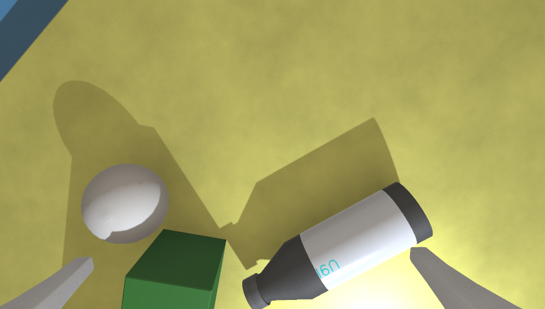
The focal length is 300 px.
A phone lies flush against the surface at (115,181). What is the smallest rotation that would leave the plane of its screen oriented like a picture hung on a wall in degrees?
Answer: 40°
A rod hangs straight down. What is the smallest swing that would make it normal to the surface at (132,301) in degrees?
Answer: 0°
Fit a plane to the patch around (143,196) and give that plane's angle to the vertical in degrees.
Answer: 40°
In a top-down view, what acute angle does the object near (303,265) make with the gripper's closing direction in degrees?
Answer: 28°
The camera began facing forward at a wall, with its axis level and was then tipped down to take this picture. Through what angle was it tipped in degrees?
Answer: 81°
